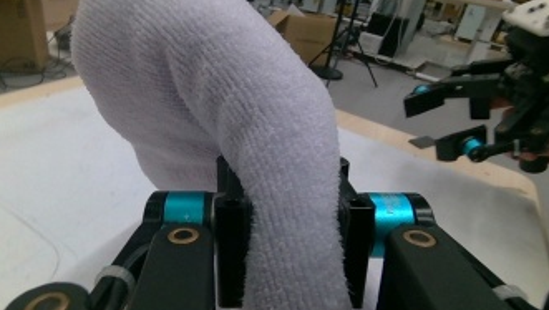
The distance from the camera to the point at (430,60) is 360.4cm.
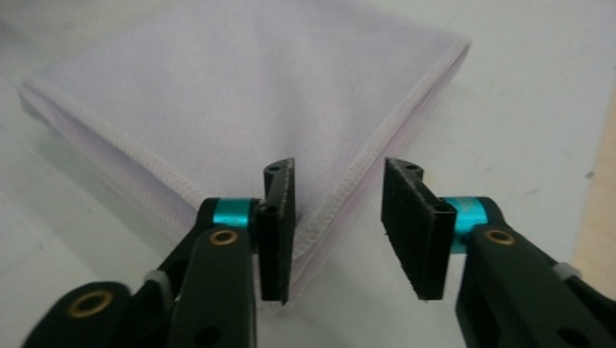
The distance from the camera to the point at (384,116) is 15.5cm.
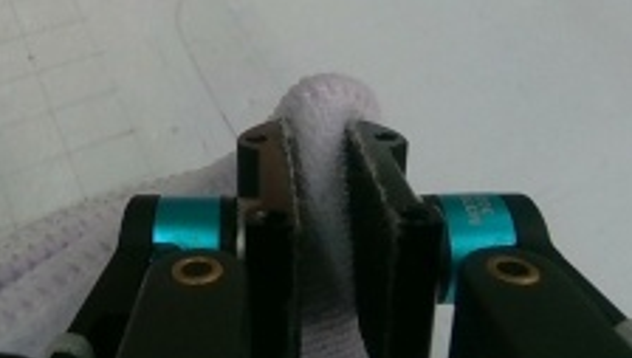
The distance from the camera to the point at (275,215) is 8.0cm.
